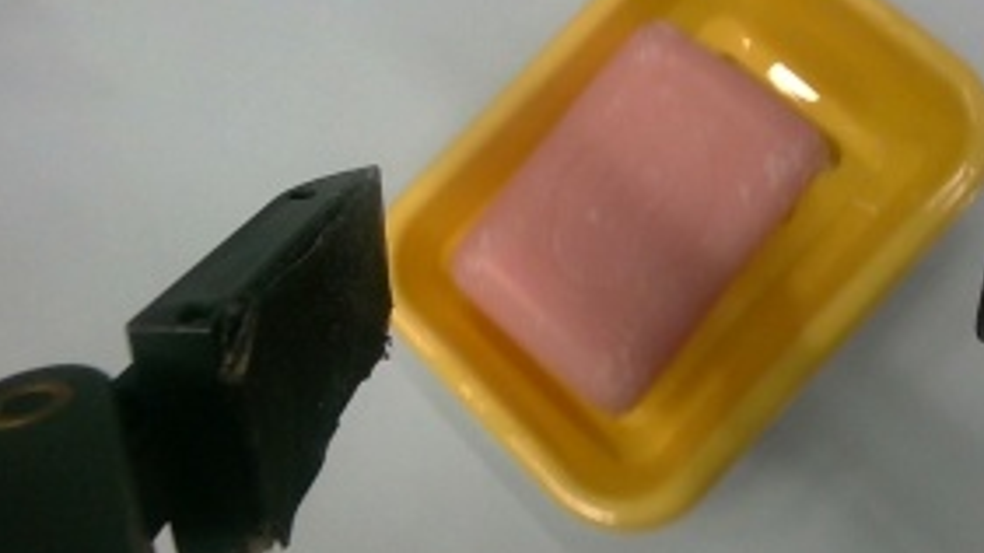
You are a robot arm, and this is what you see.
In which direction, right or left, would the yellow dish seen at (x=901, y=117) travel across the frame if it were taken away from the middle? right
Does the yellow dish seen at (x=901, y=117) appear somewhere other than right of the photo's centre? no
